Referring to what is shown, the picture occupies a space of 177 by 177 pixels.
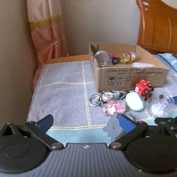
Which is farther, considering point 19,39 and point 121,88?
point 19,39

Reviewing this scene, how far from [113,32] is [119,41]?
0.113 metres

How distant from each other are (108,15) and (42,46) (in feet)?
2.147

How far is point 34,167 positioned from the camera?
1.36 inches

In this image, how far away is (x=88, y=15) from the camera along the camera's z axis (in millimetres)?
745

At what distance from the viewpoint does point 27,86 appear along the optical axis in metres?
0.564

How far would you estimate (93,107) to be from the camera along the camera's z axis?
244 mm

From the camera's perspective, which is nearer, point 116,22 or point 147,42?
point 147,42

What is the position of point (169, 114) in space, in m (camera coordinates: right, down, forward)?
(0.231, 0.072, 0.215)

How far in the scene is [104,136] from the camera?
0.615ft

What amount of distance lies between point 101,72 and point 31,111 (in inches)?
7.97

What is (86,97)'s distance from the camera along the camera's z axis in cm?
26.9

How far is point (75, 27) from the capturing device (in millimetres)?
812

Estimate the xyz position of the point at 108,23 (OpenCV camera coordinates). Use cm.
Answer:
(19.2, -61.6, 80.2)

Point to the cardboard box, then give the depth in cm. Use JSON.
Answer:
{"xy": [128, 70], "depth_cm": 24.2}

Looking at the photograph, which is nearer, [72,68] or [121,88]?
[121,88]

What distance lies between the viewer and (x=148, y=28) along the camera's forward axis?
0.665m

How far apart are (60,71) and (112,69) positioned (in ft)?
0.665
